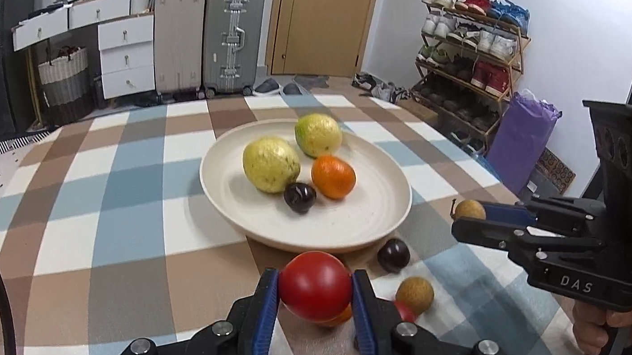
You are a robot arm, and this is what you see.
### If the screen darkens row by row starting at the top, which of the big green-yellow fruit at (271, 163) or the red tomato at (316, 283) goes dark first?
The big green-yellow fruit.

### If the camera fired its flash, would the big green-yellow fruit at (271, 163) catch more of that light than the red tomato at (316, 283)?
No.

